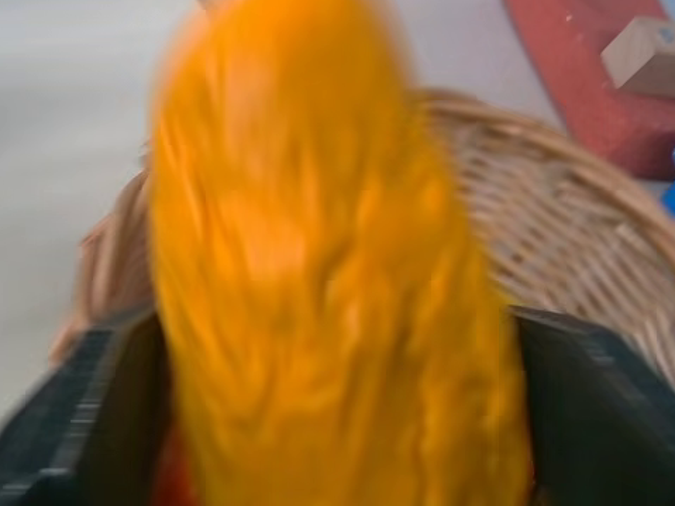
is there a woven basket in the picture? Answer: yes, there's a woven basket in view.
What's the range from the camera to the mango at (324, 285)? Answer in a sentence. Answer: That's 7.4 cm.
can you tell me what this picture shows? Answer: a blurry close-up of a wrinkled orange-yellow object between dark gripper fingers, with a wicker basket behind it and a red item and a small wooden block off to the upper right.
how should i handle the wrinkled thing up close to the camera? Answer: hold it with a gentle, even grip so you don't squash it or let it slip.
